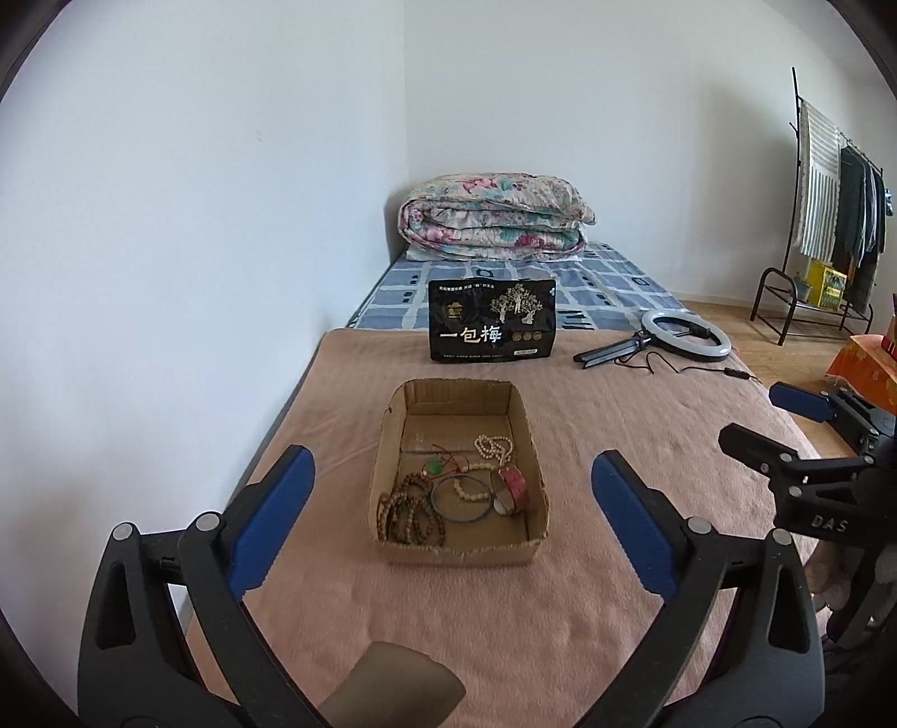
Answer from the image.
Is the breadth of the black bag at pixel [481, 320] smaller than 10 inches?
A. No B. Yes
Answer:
B. Yes
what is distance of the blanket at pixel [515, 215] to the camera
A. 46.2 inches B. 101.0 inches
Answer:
A. 46.2 inches
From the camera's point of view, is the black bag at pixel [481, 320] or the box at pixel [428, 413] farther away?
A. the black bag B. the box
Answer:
A. the black bag
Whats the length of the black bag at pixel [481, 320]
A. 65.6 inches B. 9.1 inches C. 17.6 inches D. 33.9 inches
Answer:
B. 9.1 inches
